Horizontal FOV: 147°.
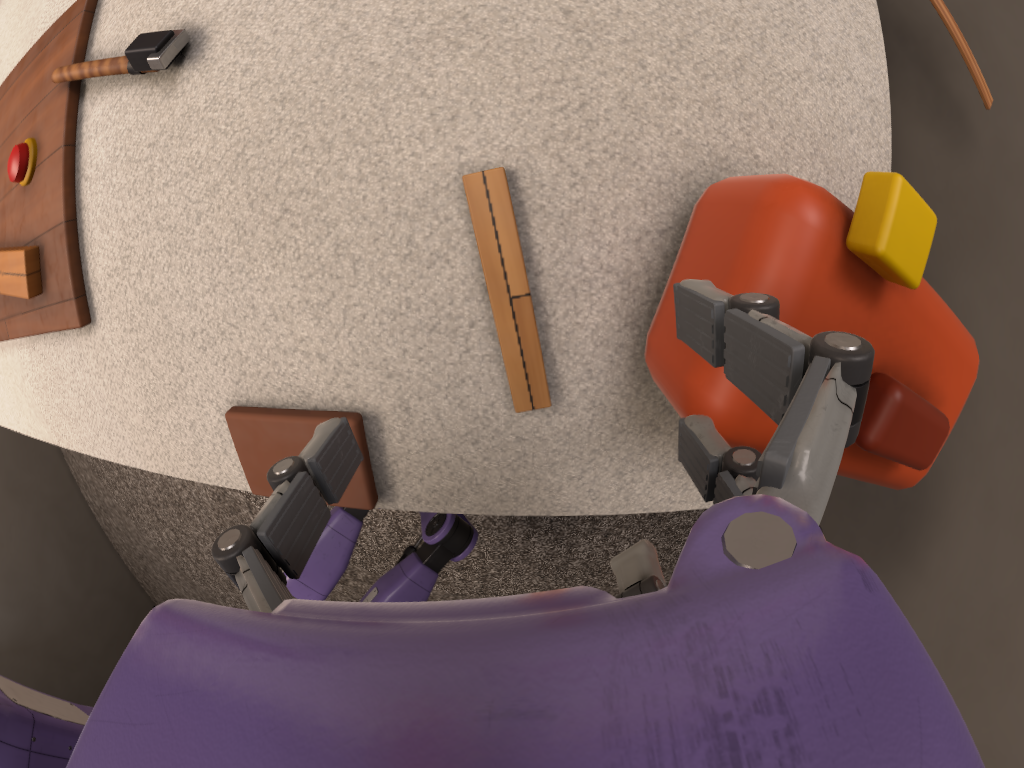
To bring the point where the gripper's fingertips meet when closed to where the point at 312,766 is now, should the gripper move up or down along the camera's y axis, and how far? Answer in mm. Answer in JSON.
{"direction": "down", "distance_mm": 18}

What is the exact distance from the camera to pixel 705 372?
0.21 m

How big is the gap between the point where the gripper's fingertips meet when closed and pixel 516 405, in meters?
0.19

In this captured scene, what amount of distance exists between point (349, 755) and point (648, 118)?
1.143 feet

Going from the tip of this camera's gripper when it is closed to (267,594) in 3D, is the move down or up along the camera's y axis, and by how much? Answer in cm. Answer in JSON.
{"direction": "down", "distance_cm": 3.7}

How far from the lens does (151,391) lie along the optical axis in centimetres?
35.0

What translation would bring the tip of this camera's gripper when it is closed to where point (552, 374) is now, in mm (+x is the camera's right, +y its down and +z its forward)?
(35, -18, 193)

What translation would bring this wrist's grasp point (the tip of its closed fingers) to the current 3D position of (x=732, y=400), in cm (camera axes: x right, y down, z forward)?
(12.3, -0.1, 5.2)

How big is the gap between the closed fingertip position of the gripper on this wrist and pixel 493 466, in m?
0.24

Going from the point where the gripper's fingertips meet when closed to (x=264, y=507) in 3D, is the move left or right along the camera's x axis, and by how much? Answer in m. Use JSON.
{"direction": "left", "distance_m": 0.075}

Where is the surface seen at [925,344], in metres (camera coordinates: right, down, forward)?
(0.299, -0.029, 0.176)

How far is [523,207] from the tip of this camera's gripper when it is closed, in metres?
0.20

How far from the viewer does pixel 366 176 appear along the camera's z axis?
270 mm

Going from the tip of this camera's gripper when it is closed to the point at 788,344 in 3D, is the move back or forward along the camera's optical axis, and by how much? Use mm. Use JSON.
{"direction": "back", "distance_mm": 79}

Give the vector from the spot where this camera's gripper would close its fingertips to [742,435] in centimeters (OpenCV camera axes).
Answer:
(13.7, 2.0, 6.1)

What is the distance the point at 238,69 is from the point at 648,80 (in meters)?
0.35

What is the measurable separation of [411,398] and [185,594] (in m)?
3.07

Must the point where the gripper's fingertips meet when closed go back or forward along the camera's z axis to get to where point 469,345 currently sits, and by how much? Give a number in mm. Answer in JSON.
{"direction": "forward", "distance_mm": 183}

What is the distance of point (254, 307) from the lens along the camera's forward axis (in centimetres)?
31.2

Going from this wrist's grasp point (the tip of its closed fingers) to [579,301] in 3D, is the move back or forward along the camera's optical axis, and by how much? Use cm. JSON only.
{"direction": "forward", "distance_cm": 16.7}
